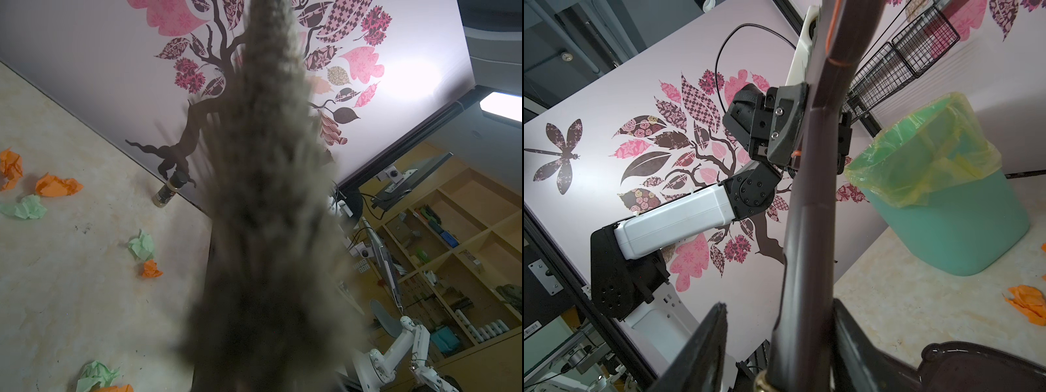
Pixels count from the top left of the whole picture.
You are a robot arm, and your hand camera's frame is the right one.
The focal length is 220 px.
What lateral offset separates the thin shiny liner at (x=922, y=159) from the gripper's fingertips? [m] 0.24m right
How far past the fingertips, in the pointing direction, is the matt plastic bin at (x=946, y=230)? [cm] 24cm
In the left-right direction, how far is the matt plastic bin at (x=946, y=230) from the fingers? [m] 0.30m right
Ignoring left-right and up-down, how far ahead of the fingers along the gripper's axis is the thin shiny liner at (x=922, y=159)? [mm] 276mm
